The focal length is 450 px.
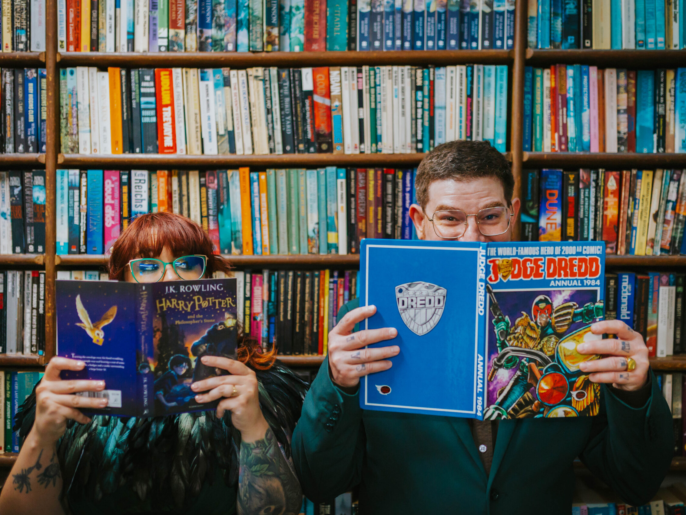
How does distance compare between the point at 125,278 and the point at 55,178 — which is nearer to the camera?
the point at 125,278

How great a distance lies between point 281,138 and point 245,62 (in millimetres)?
307

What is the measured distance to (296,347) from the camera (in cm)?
171

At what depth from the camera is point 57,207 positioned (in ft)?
5.55

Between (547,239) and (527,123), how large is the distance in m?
0.43

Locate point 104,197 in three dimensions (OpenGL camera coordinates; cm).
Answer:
(-89, 22, -170)

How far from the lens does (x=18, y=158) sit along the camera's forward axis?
1659 millimetres

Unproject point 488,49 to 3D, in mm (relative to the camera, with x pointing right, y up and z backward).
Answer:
(526, 754, -1646)

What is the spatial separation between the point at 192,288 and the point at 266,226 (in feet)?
2.75

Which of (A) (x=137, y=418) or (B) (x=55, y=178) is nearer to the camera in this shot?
(A) (x=137, y=418)

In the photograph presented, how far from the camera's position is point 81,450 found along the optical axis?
3.43 feet

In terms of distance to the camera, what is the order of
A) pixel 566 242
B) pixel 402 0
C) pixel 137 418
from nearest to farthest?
1. pixel 566 242
2. pixel 137 418
3. pixel 402 0

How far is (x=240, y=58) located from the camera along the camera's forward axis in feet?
5.44

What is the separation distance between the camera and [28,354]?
5.58 ft

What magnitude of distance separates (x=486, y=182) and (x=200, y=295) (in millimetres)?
673

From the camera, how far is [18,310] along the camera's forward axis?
67.0 inches

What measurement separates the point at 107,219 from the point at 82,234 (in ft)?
0.35

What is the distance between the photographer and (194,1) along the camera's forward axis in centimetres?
165

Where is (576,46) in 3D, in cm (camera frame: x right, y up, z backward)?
(84, 76, -164)

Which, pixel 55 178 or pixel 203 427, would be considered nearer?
pixel 203 427

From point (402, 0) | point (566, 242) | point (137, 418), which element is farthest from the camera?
point (402, 0)

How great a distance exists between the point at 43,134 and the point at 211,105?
64 centimetres

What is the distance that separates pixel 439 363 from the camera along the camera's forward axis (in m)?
0.80
